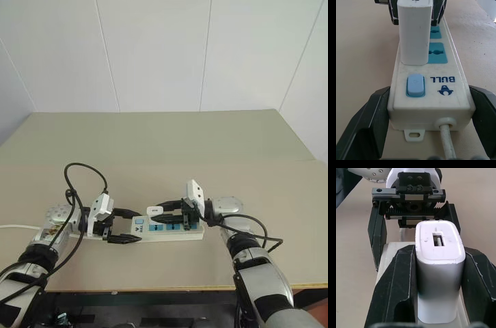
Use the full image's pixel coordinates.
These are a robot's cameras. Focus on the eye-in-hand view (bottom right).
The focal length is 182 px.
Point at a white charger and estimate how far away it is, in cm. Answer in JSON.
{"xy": [439, 267], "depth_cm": 7.8}
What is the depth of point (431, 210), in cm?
19.4
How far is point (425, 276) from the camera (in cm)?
8.1
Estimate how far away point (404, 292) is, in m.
0.060
